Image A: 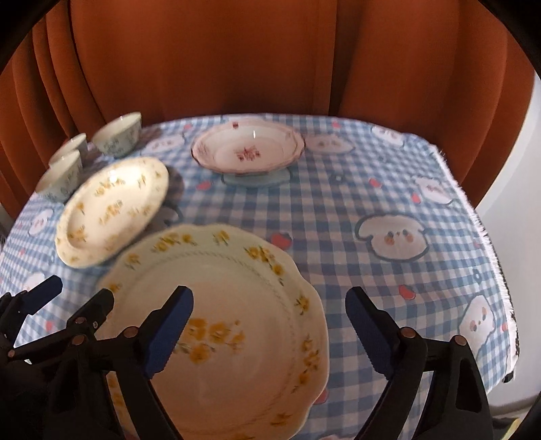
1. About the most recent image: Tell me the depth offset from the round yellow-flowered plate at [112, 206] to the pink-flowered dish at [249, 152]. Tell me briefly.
The gap is 0.074 meters.
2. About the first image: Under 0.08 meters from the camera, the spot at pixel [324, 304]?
no
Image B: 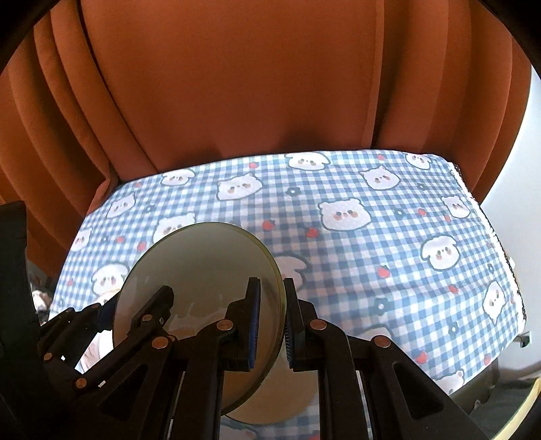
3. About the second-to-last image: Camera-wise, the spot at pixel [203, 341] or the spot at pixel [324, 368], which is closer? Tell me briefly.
Closer: the spot at pixel [324, 368]
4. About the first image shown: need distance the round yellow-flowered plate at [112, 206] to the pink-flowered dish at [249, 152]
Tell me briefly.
Roughly 0.236 meters in a straight line.
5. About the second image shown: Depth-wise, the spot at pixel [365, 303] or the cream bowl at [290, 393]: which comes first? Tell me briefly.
That's the cream bowl at [290, 393].
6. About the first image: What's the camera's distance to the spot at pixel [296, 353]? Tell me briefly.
Depth: 0.141 meters.
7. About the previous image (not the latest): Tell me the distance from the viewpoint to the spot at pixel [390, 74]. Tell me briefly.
Close to 0.302 meters.
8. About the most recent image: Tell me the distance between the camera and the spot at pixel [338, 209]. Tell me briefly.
0.384 meters.
